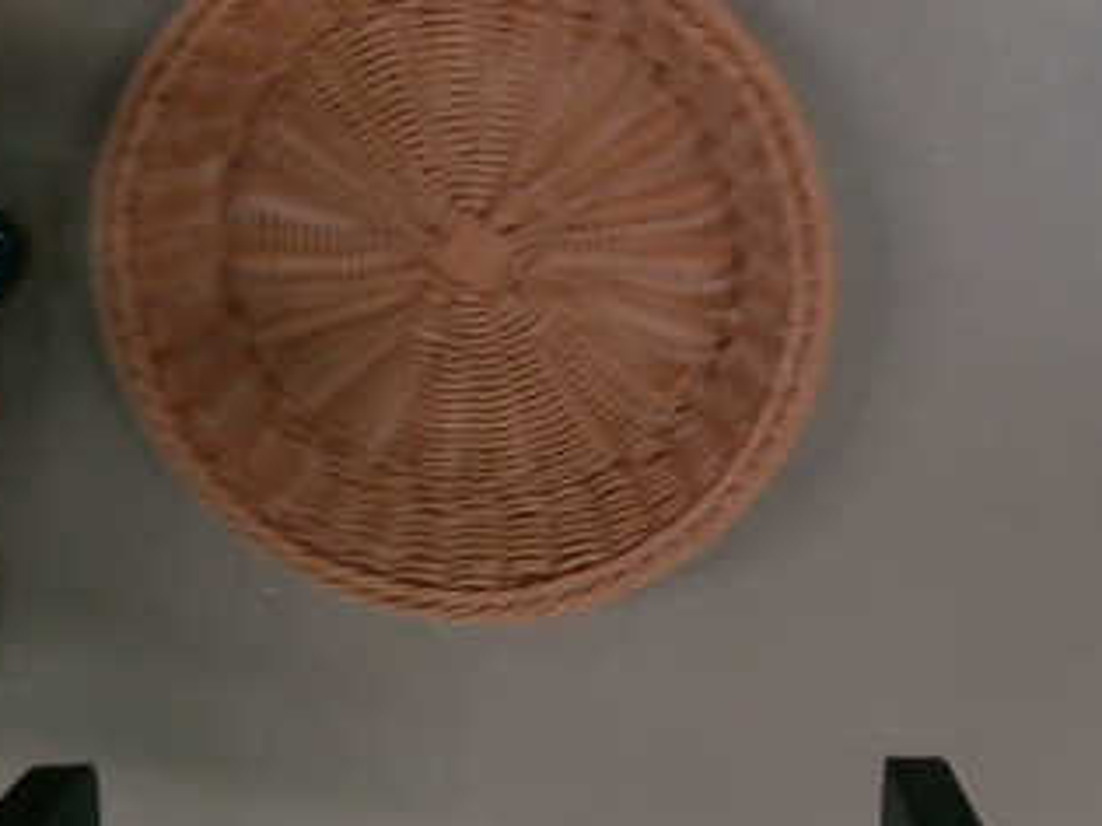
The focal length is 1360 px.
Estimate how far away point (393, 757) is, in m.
0.637
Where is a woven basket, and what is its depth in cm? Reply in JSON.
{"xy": [460, 222], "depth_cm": 56.5}
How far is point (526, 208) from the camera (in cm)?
56.1
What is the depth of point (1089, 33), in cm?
55.4
